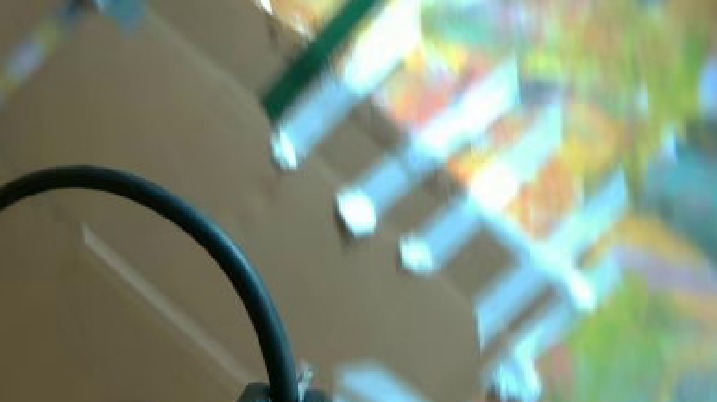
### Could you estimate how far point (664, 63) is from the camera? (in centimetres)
I'd estimate 107.8 centimetres.

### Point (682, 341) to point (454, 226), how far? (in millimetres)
approx 470 millimetres

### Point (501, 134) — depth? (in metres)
1.012 metres.

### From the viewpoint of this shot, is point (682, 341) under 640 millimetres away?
nope

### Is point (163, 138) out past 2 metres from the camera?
nope

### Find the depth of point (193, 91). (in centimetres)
Close to 85.2 centimetres.

